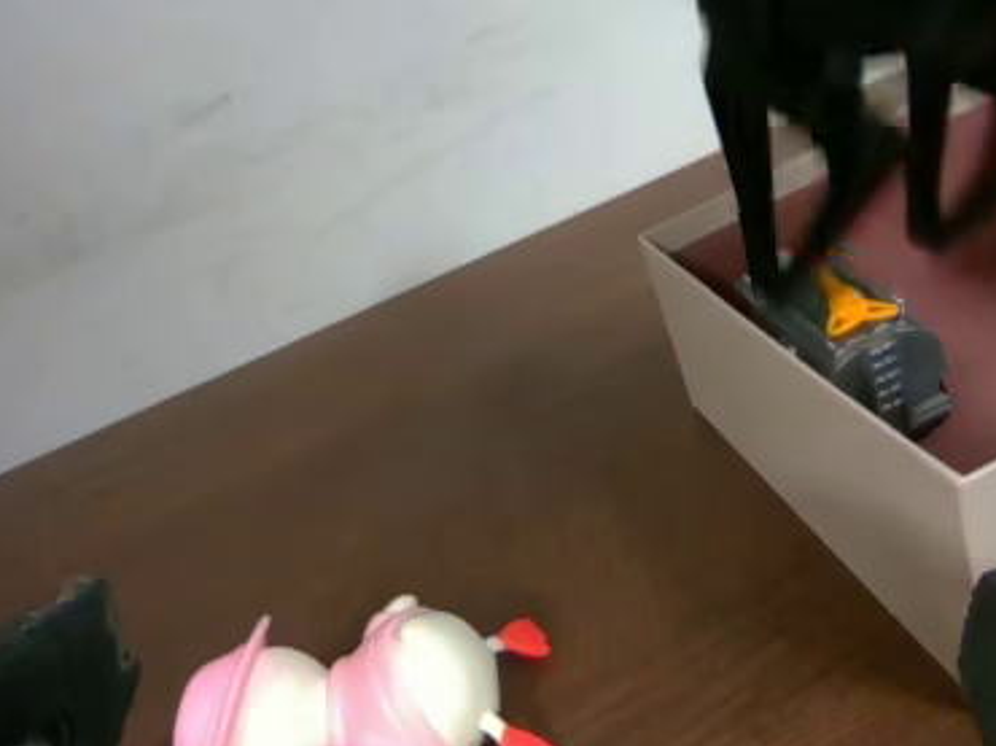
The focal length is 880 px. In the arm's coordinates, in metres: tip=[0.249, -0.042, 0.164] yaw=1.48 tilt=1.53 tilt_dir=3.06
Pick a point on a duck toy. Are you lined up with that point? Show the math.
Duck toy: pixel (364, 701)
Where the gripper would land if lowered straight down: below the picture
Error right in the picture ≈ -0.110 m
Error up in the picture ≈ 0.116 m
Picture right, in the arm's axes = (cos(yaw), sin(yaw)) = (cos(1.48), sin(1.48)) = (0.091, 0.996)
Picture up, in the arm's axes = (-sin(yaw), cos(yaw)) = (-0.996, 0.091)
Move = error right · picture right + error up · picture up = -0.110 · (0.091, 0.996) + 0.116 · (-0.996, 0.091) = (-0.126, -0.099) m
Target = tip + move = (0.249, -0.042) + (-0.126, -0.099) = (0.123, -0.141) m
Length of the move = √((-0.126)² + (-0.099)²) = 0.160 m
Lined up (within 0.02 m)? 0.160 ≥ 0.02, so no
